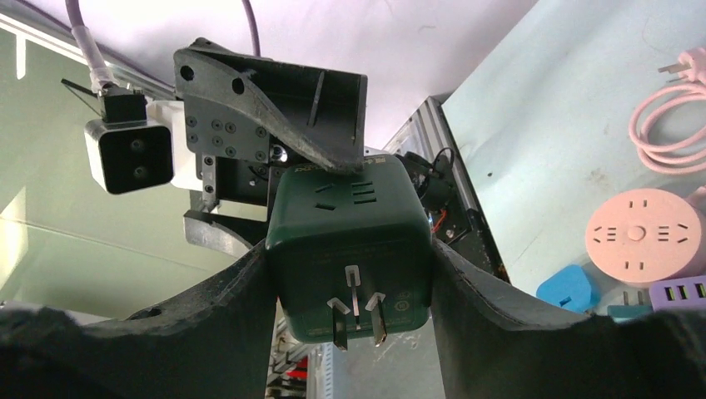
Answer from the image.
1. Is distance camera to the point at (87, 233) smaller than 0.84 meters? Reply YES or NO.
NO
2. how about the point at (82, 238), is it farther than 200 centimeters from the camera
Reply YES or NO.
NO
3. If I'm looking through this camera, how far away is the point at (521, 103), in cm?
About 60.5 centimeters
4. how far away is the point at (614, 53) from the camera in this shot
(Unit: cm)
About 48.7 centimeters
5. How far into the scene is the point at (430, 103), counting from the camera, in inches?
About 33.8 inches
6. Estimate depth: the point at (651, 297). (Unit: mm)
About 331 millimeters
